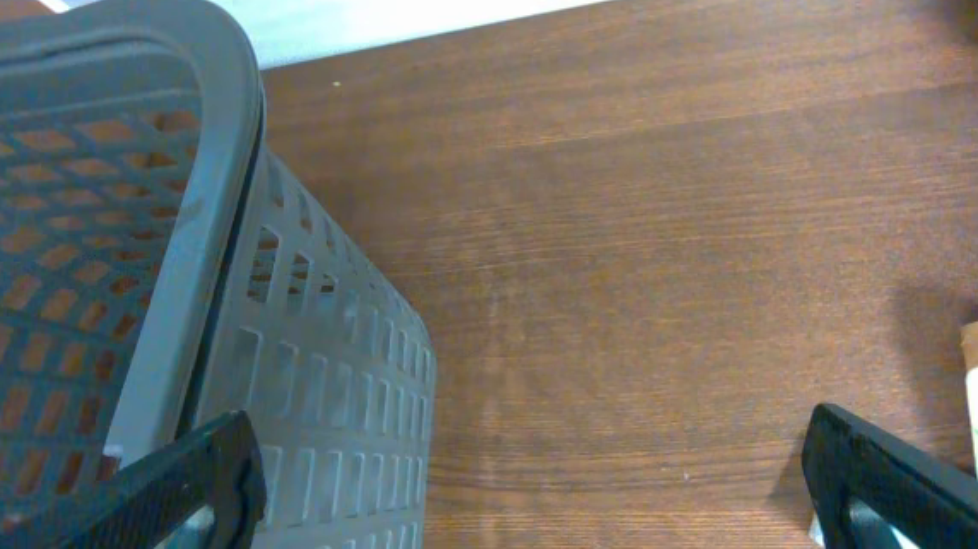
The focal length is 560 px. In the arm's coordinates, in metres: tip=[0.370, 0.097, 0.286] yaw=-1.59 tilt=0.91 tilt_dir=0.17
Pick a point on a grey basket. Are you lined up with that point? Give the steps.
Grey basket: pixel (188, 300)
Where the gripper would land if lowered vertically: (643, 480)
Offset right in the image ≈ -0.094 m
Offset up in the image ≈ 0.036 m
Image right, in the arm's axes = (cos(yaw), sin(yaw)) = (cos(-1.59), sin(-1.59)) = (-0.019, -1.000)
Image up, in the arm's axes = (-sin(yaw), cos(yaw)) = (1.000, -0.019)
Move = offset right * image right + offset up * image up = -0.094 * (-0.019, -1.000) + 0.036 * (1.000, -0.019) = (0.038, 0.093) m
New position = tip + move = (0.370, 0.097) + (0.038, 0.093) = (0.408, 0.190) m
Distance to move = sqrt(0.038^2 + 0.093^2) = 0.100 m
Lined up (within 0.02 m)? 0.100 >= 0.02, so no
